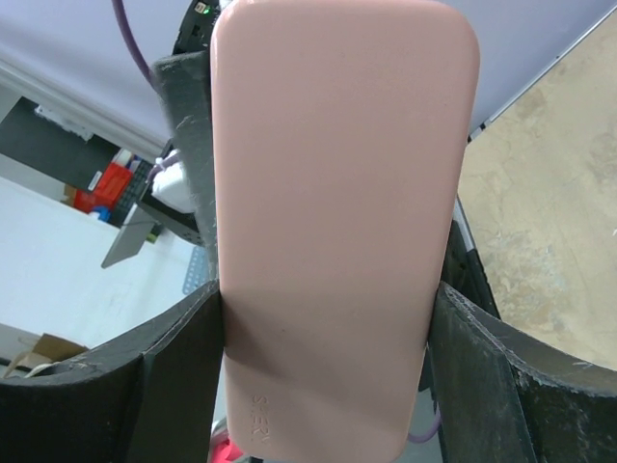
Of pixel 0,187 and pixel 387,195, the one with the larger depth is pixel 0,187.
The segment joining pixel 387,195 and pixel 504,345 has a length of 0.05 metres.
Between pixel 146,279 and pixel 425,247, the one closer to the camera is pixel 425,247.
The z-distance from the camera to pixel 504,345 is 0.09 metres.
